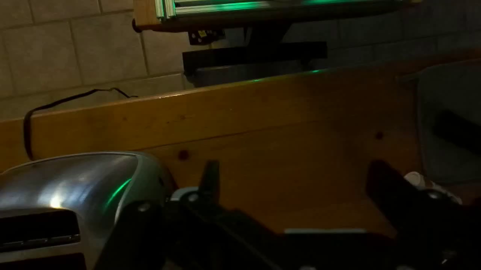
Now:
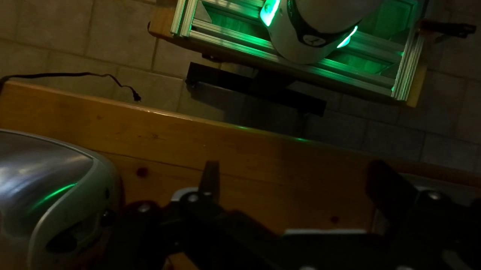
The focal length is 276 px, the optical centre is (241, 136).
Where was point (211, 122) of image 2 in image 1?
[229, 84]
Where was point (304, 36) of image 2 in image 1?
out of view
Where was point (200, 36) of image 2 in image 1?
[186, 10]
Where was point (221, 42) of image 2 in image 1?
[207, 8]
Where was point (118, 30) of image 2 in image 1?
[103, 49]
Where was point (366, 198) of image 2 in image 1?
[403, 104]
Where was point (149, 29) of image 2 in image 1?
[136, 24]
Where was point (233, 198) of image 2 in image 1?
[275, 148]
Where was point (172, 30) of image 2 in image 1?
[158, 14]
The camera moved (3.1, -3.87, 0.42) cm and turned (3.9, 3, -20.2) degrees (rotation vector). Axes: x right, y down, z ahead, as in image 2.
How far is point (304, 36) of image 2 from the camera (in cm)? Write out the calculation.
In image 1: out of view, so can't triangulate
Depth: about 46.4 cm
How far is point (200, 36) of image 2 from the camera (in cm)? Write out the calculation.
In image 1: (186, 10)
Lens distortion: small
With the camera's turn undone = (186, 10) rotated by (-3.9, -3, 20.2) degrees = (216, 18)
Shift in y = 18 - 36 = -18 px
Pixels from centre = 18 - 136 = -118 px
Depth = (focal length * move down - pixels from centre * move ahead) / shift = (276 * (-3.87) - (-118) * 0.42) / (-18) = (-1068.12 - (-49.56)) / (-18) = -1018.56 / (-18) = 56.6 cm
